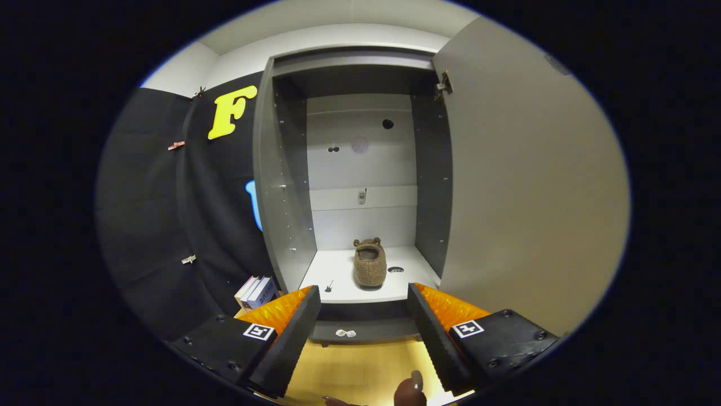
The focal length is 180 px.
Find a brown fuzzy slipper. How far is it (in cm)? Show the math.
Location: (370, 264)
Opposite edges: (353, 263), (386, 263)
Apparent span = 386 - 353 = 33 px
Physical span ≈ 7.3 cm
Distance from the camera = focal length · physical span / apparent span = 180 · 7.3 / 33 = 39.8 cm
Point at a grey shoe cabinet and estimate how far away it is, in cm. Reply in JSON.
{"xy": [284, 186], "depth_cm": 37.5}
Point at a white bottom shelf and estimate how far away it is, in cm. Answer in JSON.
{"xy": [338, 276], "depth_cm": 44.1}
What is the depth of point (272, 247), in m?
0.307
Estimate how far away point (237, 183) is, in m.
0.665
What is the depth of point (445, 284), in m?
0.325
